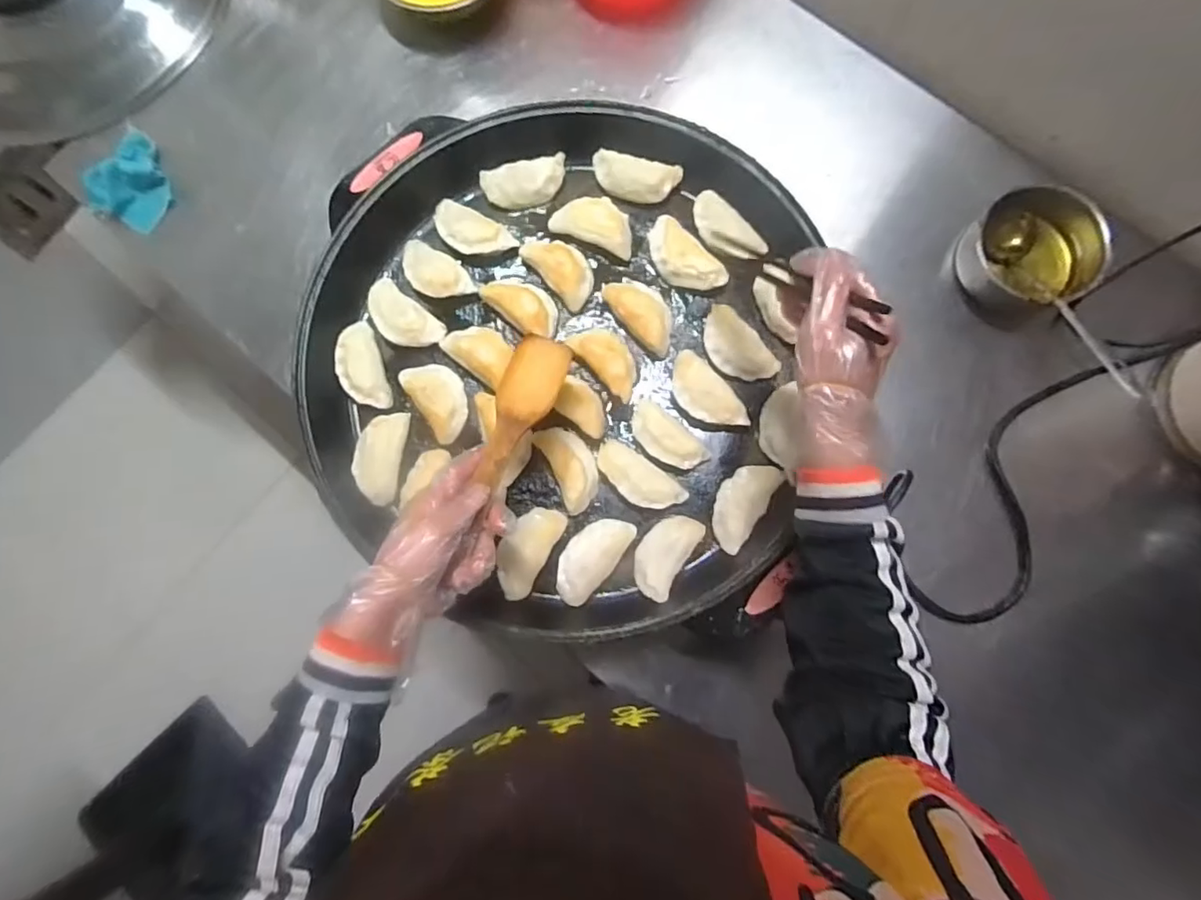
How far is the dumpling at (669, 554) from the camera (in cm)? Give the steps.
Edges: (689, 517), (644, 595)
Real span ≈ 9.0 cm
Span in pixels = √((689 − 644)² + (595 − 517)²) = 90 px
Focal length ≈ 560 px
Depth = focal length × real span / span in pixels = 560 × 9.0 / 90 = 56.0 cm
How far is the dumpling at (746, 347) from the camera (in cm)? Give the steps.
Edges: (707, 314), (773, 377)
Real span ≈ 9.5 cm
Span in pixels = √((773 − 707)² + (377 − 314)²) = 91 px
Depth = focal length × real span / span in pixels = 560 × 9.5 / 91 = 58.5 cm
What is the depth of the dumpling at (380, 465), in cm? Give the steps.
Edges: (395, 412), (378, 506)
Real span ≈ 10.0 cm
Span in pixels = √((395 − 378)² + (506 − 412)²) = 96 px
Depth = focal length × real span / span in pixels = 560 × 10.0 / 96 = 58.3 cm
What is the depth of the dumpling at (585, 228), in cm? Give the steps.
Edges: (547, 221), (632, 254)
Real span ≈ 10.0 cm
Span in pixels = √((632 − 547)² + (254 − 221)²) = 91 px
Depth = focal length × real span / span in pixels = 560 × 10.0 / 91 = 61.5 cm
